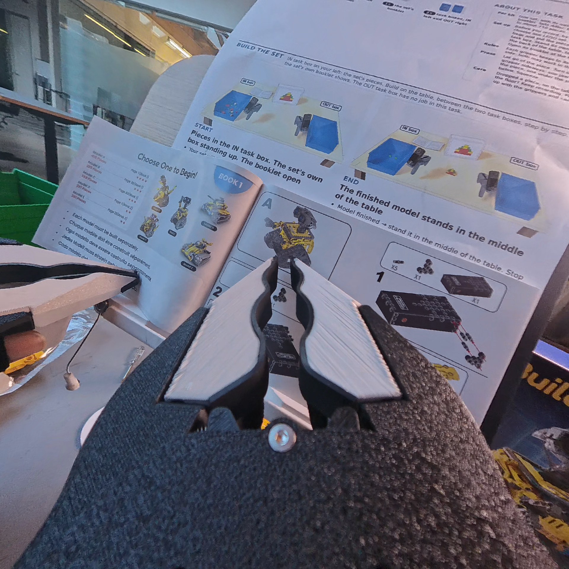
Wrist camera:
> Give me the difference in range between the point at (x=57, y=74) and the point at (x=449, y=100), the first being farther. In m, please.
About 4.074 m further away.
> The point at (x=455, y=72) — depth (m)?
0.172 m or so.
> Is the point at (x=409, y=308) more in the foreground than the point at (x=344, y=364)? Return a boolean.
False
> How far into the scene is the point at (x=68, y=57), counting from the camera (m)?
Close to 4.174 m.
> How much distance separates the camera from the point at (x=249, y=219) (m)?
Roughly 0.174 m.
